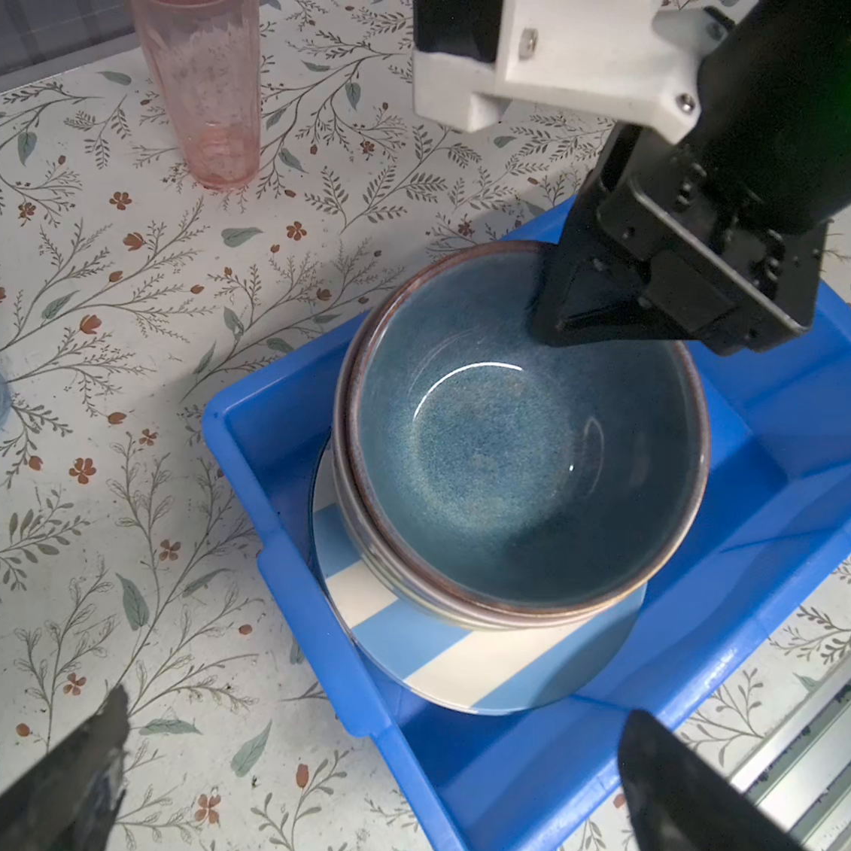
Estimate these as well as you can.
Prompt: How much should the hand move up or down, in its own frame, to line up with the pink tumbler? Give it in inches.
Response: 6.3 inches up

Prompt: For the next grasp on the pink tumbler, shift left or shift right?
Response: left

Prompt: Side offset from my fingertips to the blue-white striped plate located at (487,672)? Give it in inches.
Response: 2.7 inches right

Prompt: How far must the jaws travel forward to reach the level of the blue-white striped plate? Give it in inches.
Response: 5.3 inches

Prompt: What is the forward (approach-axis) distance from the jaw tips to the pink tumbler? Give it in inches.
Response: 12.4 inches

